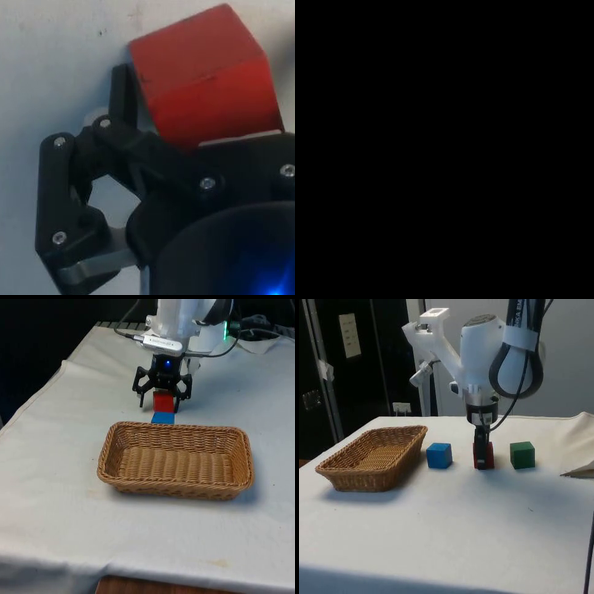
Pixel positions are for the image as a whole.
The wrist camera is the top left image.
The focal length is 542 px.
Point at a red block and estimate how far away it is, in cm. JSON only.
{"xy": [206, 75], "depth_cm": 20.1}
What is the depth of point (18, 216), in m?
0.29
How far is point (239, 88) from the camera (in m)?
0.20
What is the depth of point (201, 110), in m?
0.20
